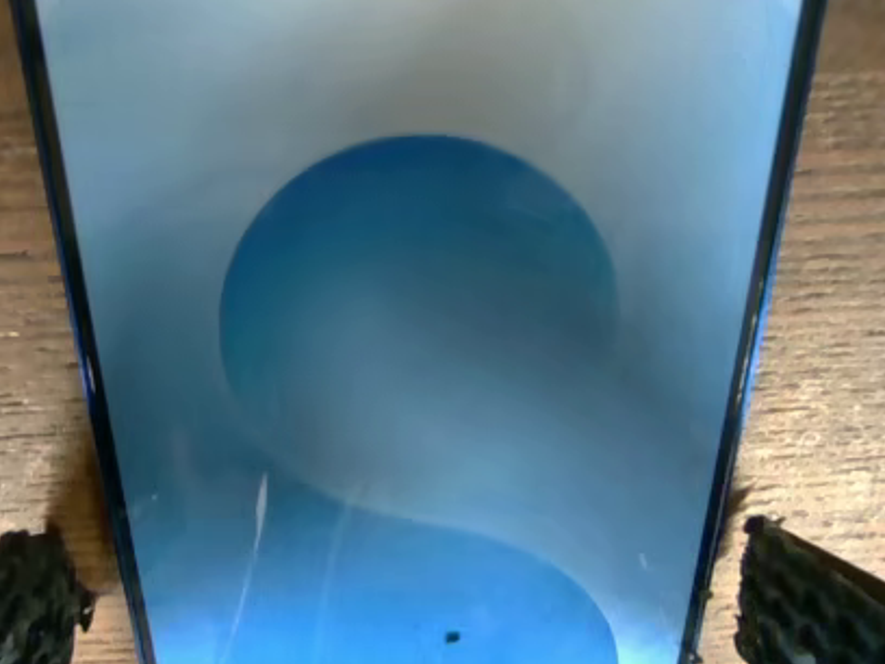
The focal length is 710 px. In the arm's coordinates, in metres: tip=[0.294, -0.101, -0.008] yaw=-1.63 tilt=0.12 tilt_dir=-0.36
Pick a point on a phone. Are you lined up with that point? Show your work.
Phone: pixel (419, 142)
Where the gripper would land: (406, 569)
Gap right in the image ~ 0.002 m
Gap up in the image ~ 0.057 m
Image right, in the arm's axes = (cos(yaw), sin(yaw)) = (cos(-1.63), sin(-1.63)) = (-0.059, -0.998)
Image up, in the arm's axes = (-sin(yaw), cos(yaw)) = (0.998, -0.059)
Move = gap right * image right + gap up * image up = 0.002 * (-0.059, -0.998) + 0.057 * (0.998, -0.059) = (0.057, -0.005) m
Target = tip + move = (0.294, -0.101) + (0.057, -0.005) = (0.351, -0.106) m
Length of the move = sqrt(0.057**2 + (-0.005)**2) = 0.057 m
Lined up (within 0.02 m)? 0.057 >= 0.02, so no
